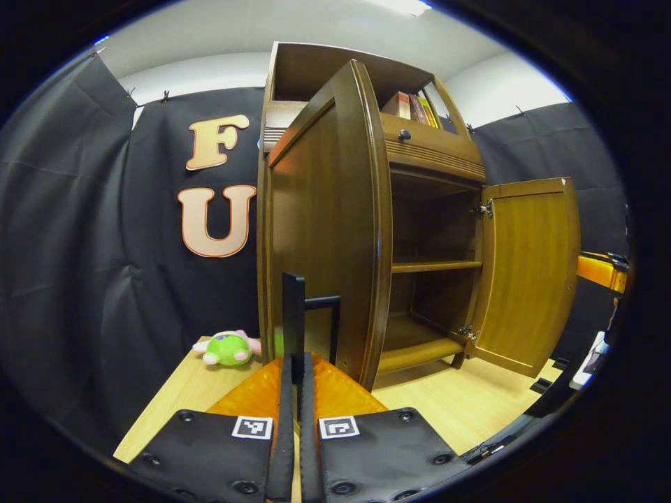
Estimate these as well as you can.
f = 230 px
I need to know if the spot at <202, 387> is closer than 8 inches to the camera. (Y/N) N.
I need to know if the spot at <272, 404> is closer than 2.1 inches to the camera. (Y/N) N.
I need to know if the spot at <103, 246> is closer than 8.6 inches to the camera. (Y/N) N.
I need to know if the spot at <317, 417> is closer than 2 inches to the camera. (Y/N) N.
